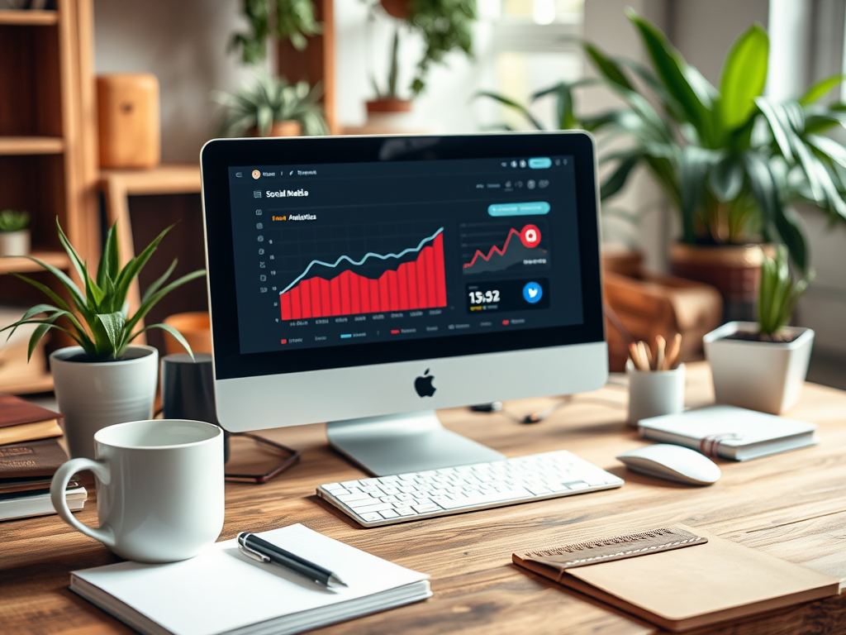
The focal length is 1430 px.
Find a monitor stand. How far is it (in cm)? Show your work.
Pixel: (406, 444)
Endpoints: (327, 435), (503, 455)
Size in the image = sqrt((503 - 327)^2 + (455 - 435)^2) = 177 px
True size: about 18.7 cm
Distance from the camera = focal length * true size / size in the image = 1430 * 18.7 / 177 = 151.1 cm
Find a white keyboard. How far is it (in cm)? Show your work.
Pixel: (464, 489)
Endpoints: (320, 496), (620, 479)
Size in the image = sqrt((620 - 320)^2 + (496 - 479)^2) = 300 px
True size: about 28.9 cm
Distance from the camera = focal length * true size / size in the image = 1430 * 28.9 / 300 = 137.8 cm
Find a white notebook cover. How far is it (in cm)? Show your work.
Pixel: (728, 424)
Endpoints: (638, 424), (815, 429)
Size in the image = sqrt((815 - 638)^2 + (429 - 424)^2) = 177 px
True size: about 19.2 cm
Distance from the camera = focal length * true size / size in the image = 1430 * 19.2 / 177 = 155.1 cm
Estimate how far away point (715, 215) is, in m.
2.317
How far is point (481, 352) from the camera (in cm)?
150.5
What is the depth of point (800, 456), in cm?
150.1
